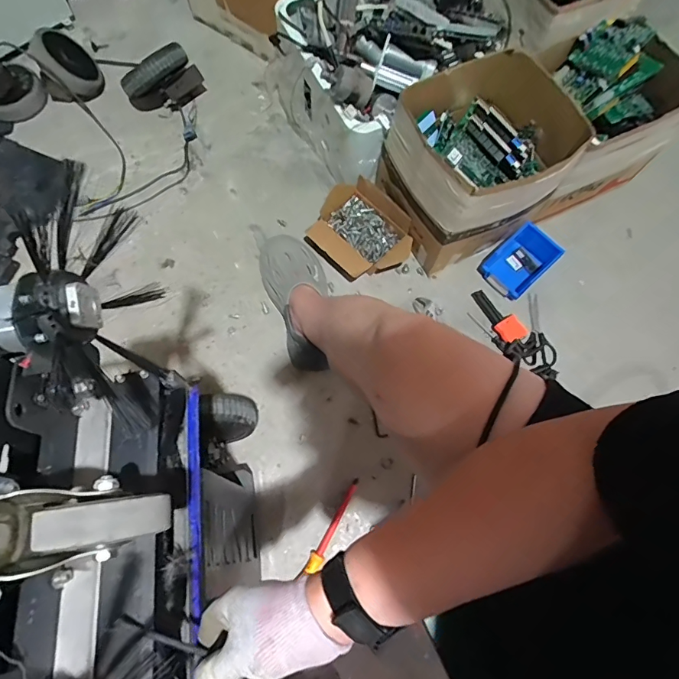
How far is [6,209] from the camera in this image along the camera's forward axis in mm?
922

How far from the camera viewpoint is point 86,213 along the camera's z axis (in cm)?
99.7

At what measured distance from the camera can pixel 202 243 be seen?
0.974 meters

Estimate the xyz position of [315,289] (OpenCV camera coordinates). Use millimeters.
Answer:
(-46, -95, 832)

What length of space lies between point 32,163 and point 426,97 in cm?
82.7

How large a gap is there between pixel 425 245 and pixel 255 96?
0.574m

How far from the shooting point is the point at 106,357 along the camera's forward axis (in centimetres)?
87.4

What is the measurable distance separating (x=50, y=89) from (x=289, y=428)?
95.4cm

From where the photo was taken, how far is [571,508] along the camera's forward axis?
322mm

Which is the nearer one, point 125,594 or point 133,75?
point 125,594

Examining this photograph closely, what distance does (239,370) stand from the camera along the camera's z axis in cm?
89.6

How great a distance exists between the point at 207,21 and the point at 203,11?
0.082 ft

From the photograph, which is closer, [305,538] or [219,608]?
[219,608]

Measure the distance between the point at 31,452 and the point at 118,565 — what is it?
5.38 inches

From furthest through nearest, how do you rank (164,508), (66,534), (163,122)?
(163,122) > (164,508) > (66,534)

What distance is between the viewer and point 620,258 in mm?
997

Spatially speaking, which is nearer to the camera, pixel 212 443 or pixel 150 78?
pixel 212 443

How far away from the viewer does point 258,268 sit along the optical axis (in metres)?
0.946

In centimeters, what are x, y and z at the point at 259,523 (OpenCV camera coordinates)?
(-14.5, 33.5, 79.7)

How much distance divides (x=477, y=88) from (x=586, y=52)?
0.195 meters

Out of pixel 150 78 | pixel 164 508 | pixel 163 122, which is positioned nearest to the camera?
pixel 164 508

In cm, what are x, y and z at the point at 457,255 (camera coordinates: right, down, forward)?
(24.9, -17.6, 92.2)

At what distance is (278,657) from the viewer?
32.5 centimetres
